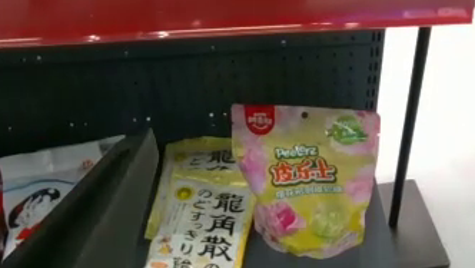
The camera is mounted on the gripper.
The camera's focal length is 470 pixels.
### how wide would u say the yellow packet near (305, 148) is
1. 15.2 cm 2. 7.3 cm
1

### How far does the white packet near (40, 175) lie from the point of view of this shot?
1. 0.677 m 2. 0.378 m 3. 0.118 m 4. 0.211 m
1

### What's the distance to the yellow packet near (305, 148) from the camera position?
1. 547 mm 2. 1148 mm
1

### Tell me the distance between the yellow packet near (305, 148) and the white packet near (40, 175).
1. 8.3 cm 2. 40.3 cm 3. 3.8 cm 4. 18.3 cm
2

